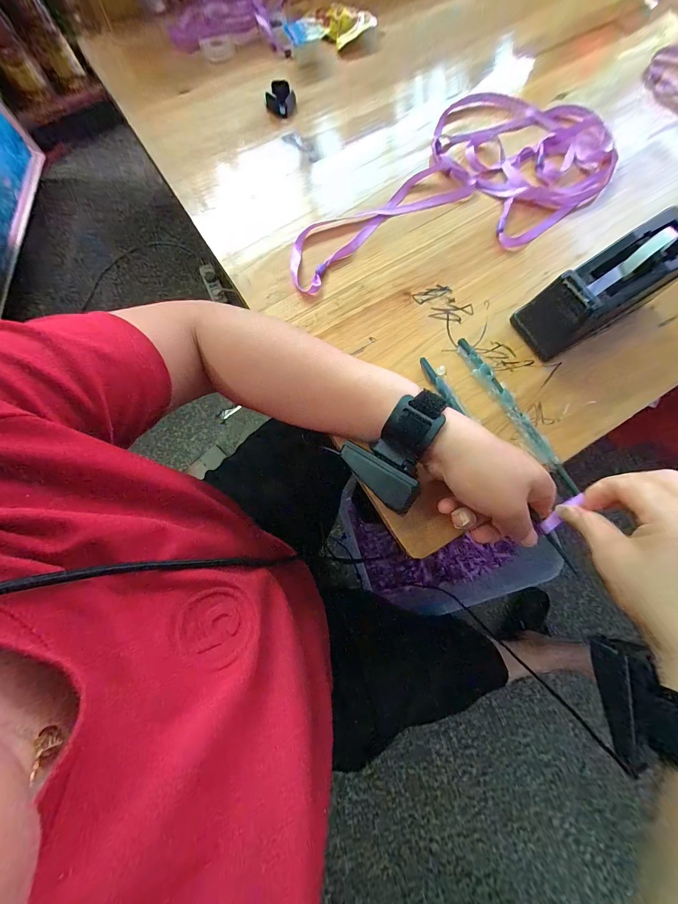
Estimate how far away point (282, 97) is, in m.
0.385
